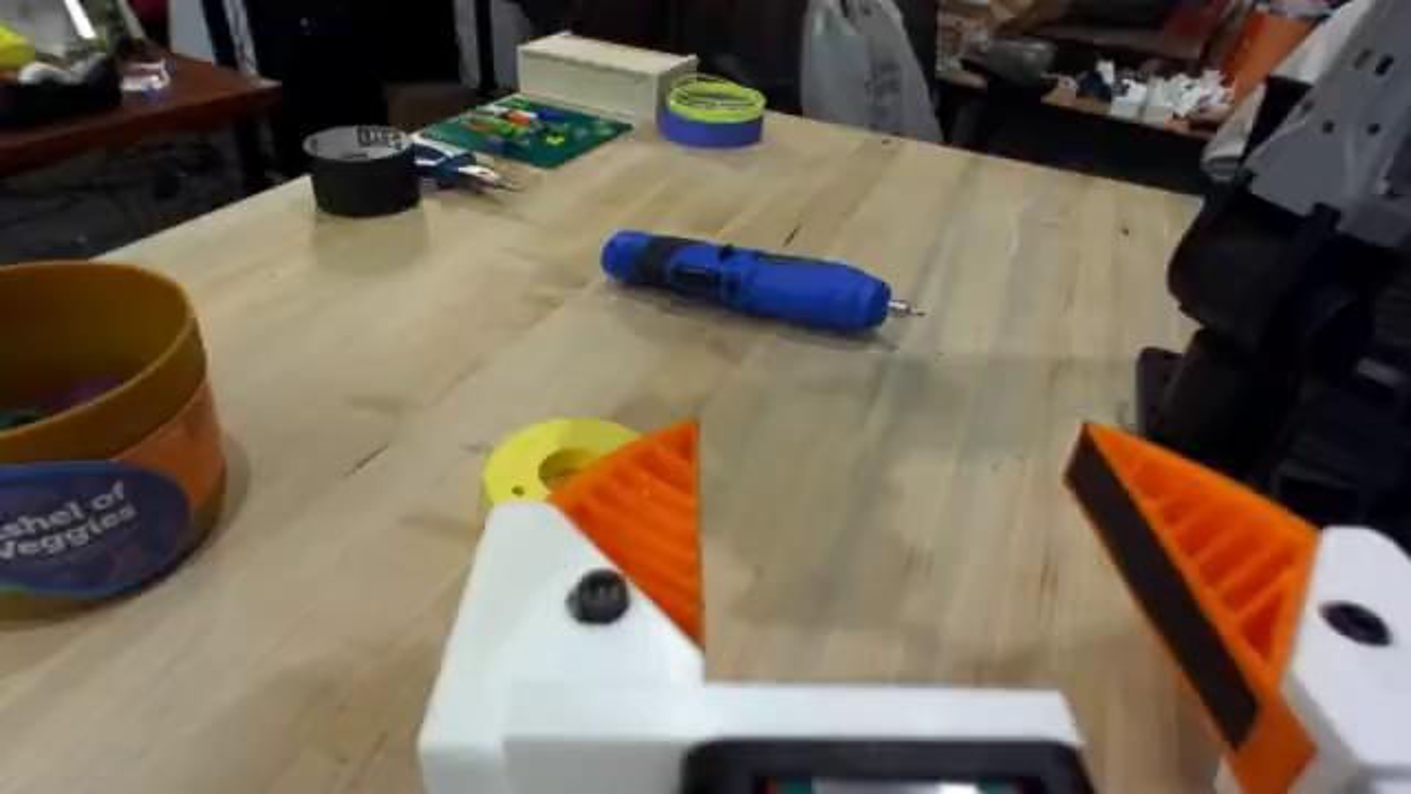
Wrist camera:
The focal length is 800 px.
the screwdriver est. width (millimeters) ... 43
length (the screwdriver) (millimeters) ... 234
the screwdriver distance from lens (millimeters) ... 541
